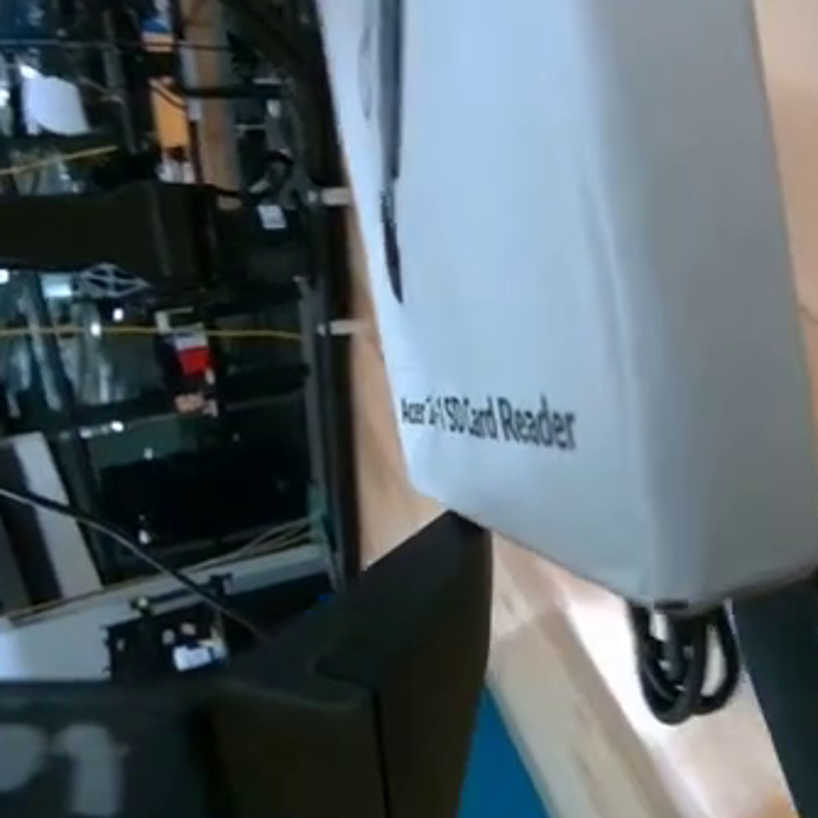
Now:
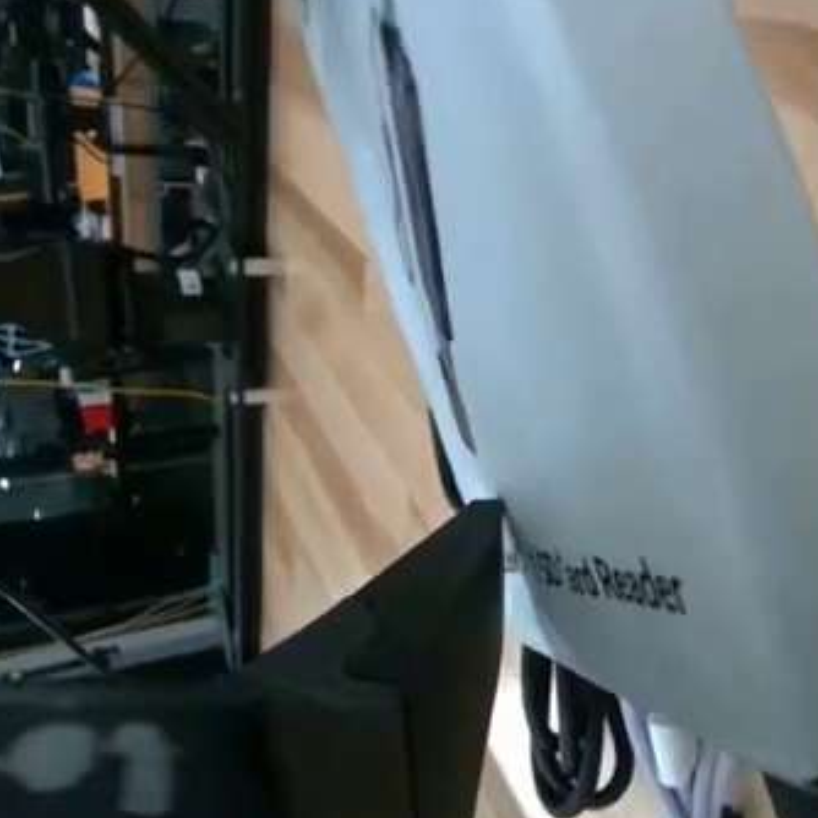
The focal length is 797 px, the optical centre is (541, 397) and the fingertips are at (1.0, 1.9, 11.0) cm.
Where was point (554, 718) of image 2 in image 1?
[658, 628]
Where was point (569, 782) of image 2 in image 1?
[675, 688]
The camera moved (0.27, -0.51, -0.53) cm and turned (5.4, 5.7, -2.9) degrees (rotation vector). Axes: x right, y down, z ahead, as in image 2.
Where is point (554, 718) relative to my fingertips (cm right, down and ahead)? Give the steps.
Same point in image 1: (658, 628)
Lens distortion: small, but the shift is too small to rely on once the turn is undone
Depth ≈ 23.1 cm
Right of the camera = (x - centre x) × depth / focal length = (554 - 541) × 23.1 / 797 = 0.4 cm
Down from the camera = (y - centre y) × depth / focal length = (718 - 397) × 23.1 / 797 = 9.3 cm
From the fingertips = (right, down, depth) - fingertips = (0.4, 9.3, 23.1) - (1.0, 1.9, 11.0) = (-0.6, 7.4, 12.1) cm
Would the fingertips close on that exact spot? no
